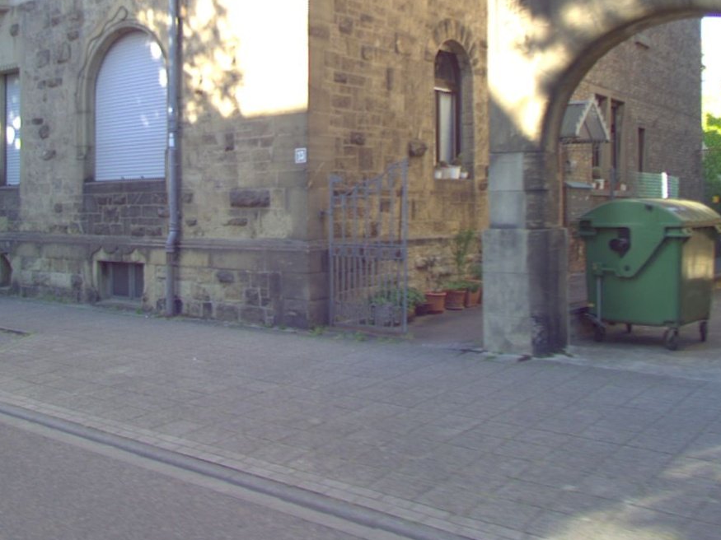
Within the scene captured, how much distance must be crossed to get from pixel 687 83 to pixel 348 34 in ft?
57.8

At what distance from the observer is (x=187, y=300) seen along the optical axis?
10416mm

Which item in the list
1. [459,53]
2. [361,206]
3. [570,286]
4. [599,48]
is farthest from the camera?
[459,53]

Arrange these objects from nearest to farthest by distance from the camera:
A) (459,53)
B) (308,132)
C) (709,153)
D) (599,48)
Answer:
1. (599,48)
2. (308,132)
3. (459,53)
4. (709,153)

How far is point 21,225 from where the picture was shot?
41.5ft

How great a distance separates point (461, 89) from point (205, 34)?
14.3 feet

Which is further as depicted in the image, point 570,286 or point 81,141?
point 81,141

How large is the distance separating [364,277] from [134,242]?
10.9 ft

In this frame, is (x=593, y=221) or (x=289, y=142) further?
(x=289, y=142)

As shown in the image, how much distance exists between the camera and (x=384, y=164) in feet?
34.9

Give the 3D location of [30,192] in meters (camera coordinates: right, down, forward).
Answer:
(-5.24, -1.19, 12.50)

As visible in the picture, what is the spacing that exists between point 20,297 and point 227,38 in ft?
18.3

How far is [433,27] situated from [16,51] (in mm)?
6661

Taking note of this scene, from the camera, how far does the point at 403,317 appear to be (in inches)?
371

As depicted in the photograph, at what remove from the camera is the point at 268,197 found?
9.65 meters

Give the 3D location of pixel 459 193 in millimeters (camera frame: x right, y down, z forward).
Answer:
(1427, -1123, 12390)

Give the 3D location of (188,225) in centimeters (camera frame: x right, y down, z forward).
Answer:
(-223, -55, 1044)

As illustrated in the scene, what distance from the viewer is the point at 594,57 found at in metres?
7.74

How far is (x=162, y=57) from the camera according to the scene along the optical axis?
35.5 ft

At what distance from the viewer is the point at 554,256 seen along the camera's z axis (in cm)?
791

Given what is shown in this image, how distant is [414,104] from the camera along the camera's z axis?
36.6 feet

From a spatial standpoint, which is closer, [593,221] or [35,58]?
[593,221]

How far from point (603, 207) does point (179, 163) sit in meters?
5.20
